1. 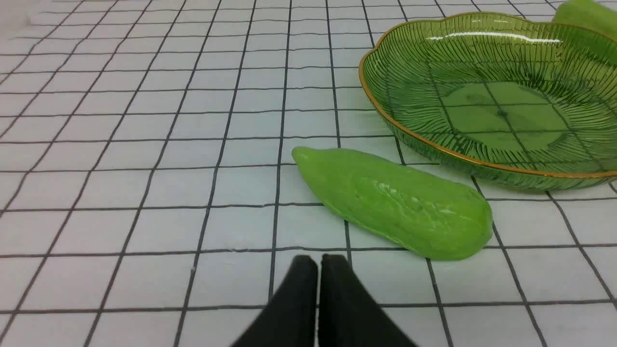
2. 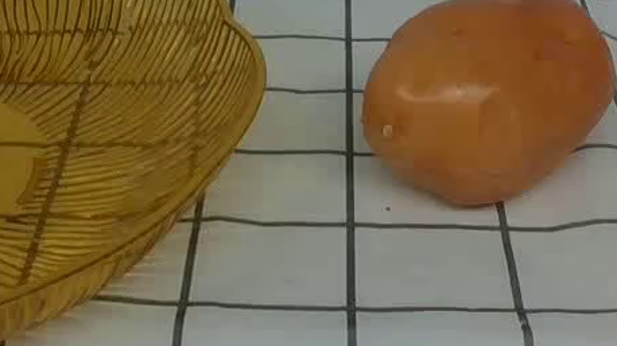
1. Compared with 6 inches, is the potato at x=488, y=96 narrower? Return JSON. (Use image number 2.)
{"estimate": true}
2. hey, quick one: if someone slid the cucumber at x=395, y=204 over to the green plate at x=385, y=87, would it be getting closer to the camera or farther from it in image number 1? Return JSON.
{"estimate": "farther"}
